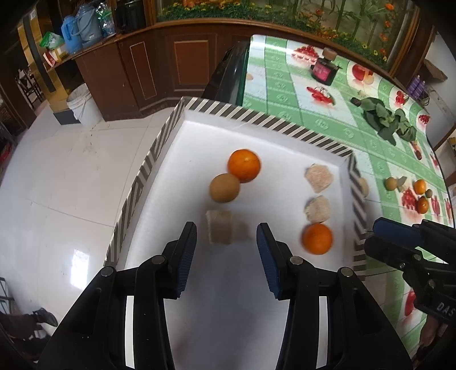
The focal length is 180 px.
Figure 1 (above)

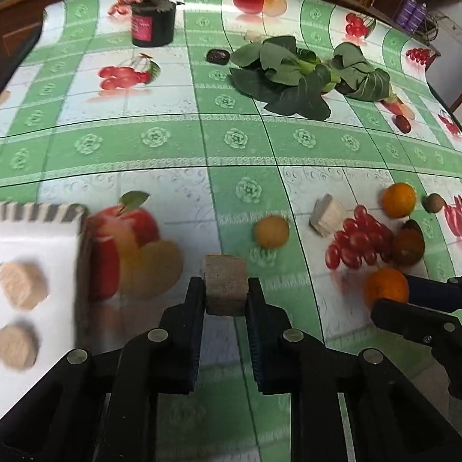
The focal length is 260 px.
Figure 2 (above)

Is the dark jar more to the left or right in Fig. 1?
right
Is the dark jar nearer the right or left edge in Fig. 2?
left
